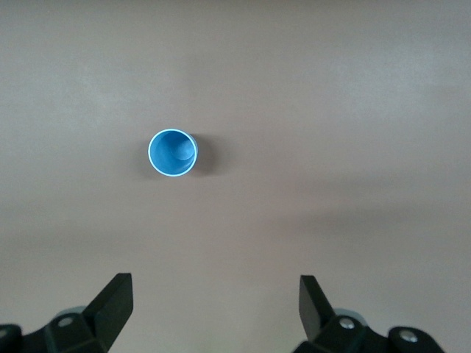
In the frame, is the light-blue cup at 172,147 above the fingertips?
yes
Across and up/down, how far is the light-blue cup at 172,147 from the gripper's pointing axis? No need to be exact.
left 11 cm, then up 7 cm
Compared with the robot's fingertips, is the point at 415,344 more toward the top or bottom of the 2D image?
bottom
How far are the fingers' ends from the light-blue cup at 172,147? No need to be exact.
~43 cm
